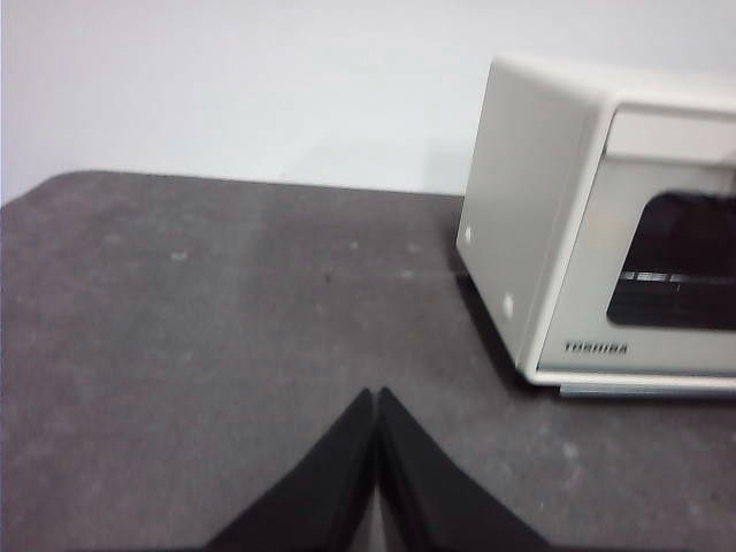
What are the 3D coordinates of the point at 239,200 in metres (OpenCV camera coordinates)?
(-0.173, -0.096, 0.659)

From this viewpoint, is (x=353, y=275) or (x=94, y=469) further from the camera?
(x=353, y=275)

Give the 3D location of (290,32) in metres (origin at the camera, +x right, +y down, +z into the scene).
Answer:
(-0.106, -0.301, 0.646)

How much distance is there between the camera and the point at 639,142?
262 mm

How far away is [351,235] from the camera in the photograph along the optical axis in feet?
1.959

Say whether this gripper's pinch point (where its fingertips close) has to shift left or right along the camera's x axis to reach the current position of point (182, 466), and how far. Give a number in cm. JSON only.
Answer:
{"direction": "left", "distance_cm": 10.6}

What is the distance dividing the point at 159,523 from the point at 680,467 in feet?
0.979

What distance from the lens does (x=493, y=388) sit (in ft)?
1.221

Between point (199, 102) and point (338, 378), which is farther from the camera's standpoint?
point (199, 102)

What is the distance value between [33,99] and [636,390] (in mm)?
745

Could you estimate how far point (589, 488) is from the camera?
300mm

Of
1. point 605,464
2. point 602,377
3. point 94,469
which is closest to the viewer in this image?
point 94,469

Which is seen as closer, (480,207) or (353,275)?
(480,207)

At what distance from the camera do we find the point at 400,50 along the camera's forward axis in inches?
26.08

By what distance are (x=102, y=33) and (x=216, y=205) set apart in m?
0.247

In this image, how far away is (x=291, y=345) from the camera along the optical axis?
0.394 metres

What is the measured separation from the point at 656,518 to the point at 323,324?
0.841 ft

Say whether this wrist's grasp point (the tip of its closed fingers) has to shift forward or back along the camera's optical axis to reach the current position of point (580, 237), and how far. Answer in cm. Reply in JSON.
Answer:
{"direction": "forward", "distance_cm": 16.6}

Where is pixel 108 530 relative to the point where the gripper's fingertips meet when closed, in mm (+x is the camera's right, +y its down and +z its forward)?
(-127, 90, 124)

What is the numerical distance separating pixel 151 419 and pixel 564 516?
0.241 metres

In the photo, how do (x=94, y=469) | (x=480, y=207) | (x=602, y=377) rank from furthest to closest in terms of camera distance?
(x=480, y=207)
(x=602, y=377)
(x=94, y=469)

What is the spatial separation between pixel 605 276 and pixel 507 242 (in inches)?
3.26

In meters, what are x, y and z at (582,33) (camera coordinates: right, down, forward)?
(0.261, -0.308, 0.666)

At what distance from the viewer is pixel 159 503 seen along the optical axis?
0.864ft

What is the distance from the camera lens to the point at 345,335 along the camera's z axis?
0.415 m

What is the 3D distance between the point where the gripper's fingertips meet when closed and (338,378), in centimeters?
24.6

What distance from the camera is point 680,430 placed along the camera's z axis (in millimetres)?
352
